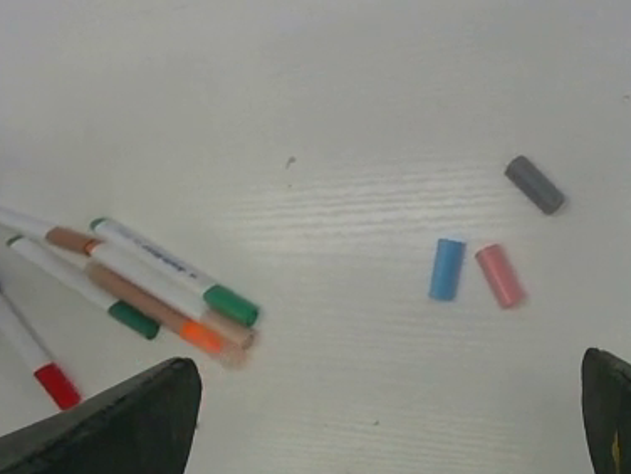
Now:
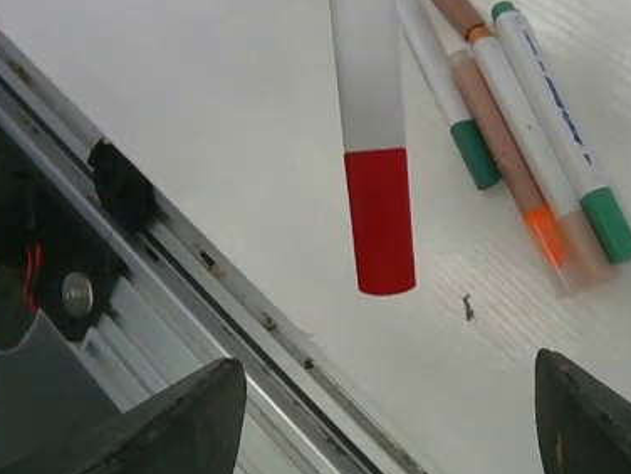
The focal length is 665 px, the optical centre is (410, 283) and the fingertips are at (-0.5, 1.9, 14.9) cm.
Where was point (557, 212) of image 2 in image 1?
[196, 318]
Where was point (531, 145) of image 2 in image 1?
[157, 290]
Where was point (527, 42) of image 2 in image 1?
[120, 234]
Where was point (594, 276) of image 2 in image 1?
[240, 342]
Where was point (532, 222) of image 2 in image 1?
[187, 335]
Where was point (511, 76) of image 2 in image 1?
[124, 259]
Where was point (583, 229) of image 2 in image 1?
[216, 318]
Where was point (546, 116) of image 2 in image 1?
[155, 269]
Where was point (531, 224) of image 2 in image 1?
[187, 337]
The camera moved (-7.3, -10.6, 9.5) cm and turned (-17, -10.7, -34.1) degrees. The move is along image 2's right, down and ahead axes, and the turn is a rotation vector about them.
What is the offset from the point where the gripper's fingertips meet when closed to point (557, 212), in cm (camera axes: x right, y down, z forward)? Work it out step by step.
Match in image 1: (196, 318)
Lens distortion: small
Corrected for the turn = (196, 318) rotated by (17, 10.7, 34.1) degrees = (388, 38)
Parallax in y = 38 − 212 = -174 px
Pixels from centre = 38 − 283 = -245 px
Depth = (focal length × move down − pixels from centre × move ahead) ÷ parallax = (665 × (-10.6) − (-245) × 9.5) ÷ (-174) = (-7049 − (-2327.5)) ÷ (-174) = -4721.5 ÷ (-174) = 27.1 cm
Right of the camera = (x − centre x) × depth ÷ focal length = (557 − 410) × 27.1 ÷ 665 = 6.0 cm
Down from the camera = (y − centre y) × depth ÷ focal length = (212 − 283) × 27.1 ÷ 665 = -2.9 cm
From the fingertips = (right, down, depth) − fingertips = (6.0, -2.9, 27.1) − (-0.5, 1.9, 14.9) = (6.5, -4.8, 12.2) cm
Would closing now pinch that exact spot? no
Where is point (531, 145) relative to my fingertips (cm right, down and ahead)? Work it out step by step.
Match in image 1: (157, 290)
Lens distortion: small
Corrected for the turn = (157, 290) rotated by (17, 10.7, 34.1) degrees = (371, -10)
Parallax in x = 371 − 531 = -160 px
Pixels from centre = 371 − 410 = -39 px
Depth = (focal length × move right − pixels from centre × move ahead) ÷ parallax = (665 × (-7.3) − (-39) × 9.5) ÷ (-160) = (-4854.5 − (-370.5)) ÷ (-160) = -4484 ÷ (-160) = 28.0 cm
Right of the camera = (x − centre x) × depth ÷ focal length = (531 − 410) × 28.0 ÷ 665 = 5.1 cm
Down from the camera = (y − centre y) × depth ÷ focal length = (145 − 283) × 28.0 ÷ 665 = -5.8 cm
From the fingertips = (right, down, depth) − fingertips = (5.1, -5.8, 28.0) − (-0.5, 1.9, 14.9) = (5.6, -7.7, 13.1) cm
Would closing now pinch that exact spot? no
